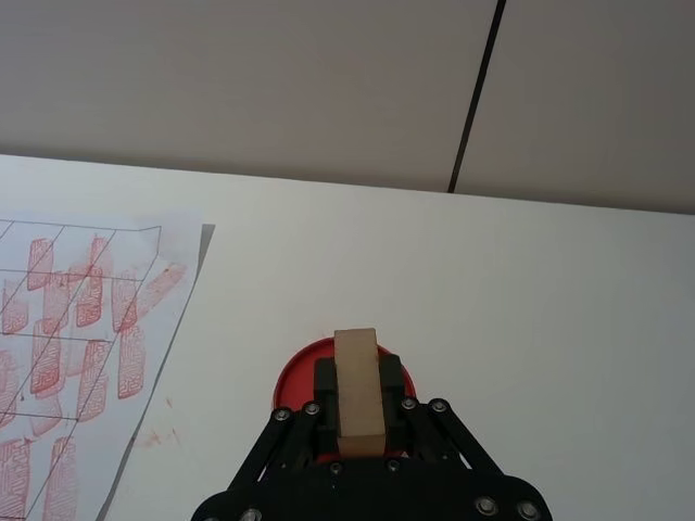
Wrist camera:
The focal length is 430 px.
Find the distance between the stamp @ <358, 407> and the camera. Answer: 6 in
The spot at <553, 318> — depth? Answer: 9 in
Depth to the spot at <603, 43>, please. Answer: 9 in
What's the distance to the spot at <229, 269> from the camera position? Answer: 10 in
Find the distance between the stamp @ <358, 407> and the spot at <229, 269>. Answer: 5 in
